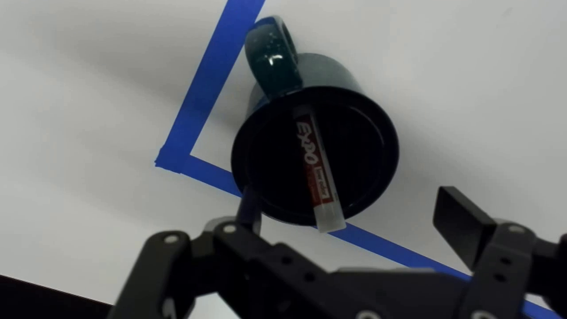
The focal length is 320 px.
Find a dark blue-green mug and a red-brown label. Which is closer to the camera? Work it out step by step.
Dark blue-green mug: at (304, 79), depth ≈ 18.9 cm
Red-brown label: at (317, 180), depth ≈ 21.3 cm
Comparison: 18.9 < 21.3
Closer: dark blue-green mug
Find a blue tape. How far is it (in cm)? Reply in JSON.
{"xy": [223, 36], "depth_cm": 24.7}
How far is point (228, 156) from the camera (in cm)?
30.2
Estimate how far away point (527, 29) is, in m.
0.250
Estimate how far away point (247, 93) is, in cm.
27.0
